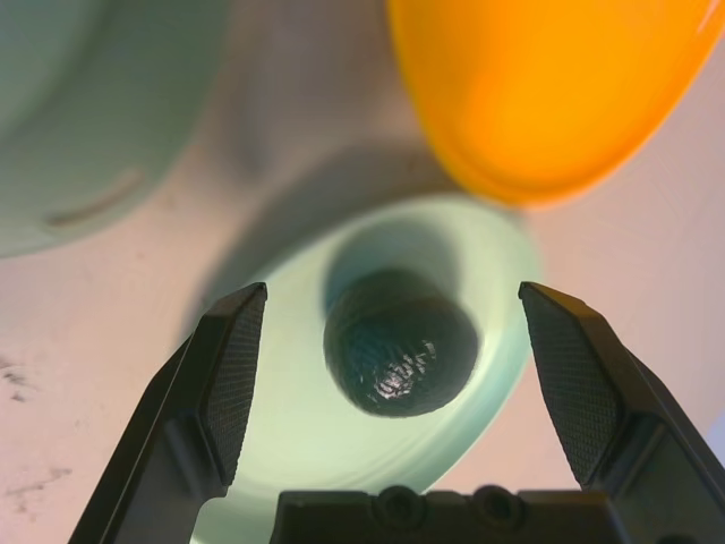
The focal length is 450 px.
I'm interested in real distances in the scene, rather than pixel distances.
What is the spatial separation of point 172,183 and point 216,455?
3.55 inches

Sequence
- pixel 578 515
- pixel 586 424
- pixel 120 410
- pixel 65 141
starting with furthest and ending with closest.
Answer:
1. pixel 120 410
2. pixel 65 141
3. pixel 586 424
4. pixel 578 515

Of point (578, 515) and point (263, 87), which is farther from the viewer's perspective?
point (263, 87)

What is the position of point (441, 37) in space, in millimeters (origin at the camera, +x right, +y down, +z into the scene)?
(29, -80, 152)

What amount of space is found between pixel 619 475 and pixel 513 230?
0.151m

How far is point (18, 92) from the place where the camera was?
0.112m

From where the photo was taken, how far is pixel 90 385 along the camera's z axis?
0.161 m

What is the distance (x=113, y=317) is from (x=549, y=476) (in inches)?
15.78

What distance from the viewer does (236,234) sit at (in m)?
0.160

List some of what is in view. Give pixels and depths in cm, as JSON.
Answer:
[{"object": "dark green avocado", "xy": [399, 347], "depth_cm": 16.6}]

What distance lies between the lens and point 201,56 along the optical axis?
128 mm

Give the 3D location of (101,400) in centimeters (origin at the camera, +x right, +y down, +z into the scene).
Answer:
(-9.6, 4.9, 16.6)

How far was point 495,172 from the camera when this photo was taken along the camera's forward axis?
7.44 inches

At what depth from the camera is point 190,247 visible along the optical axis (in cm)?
15.4

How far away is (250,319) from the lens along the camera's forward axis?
0.371ft

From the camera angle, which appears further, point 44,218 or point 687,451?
point 44,218

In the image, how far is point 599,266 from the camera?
277 mm

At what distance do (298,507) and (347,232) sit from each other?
0.391ft
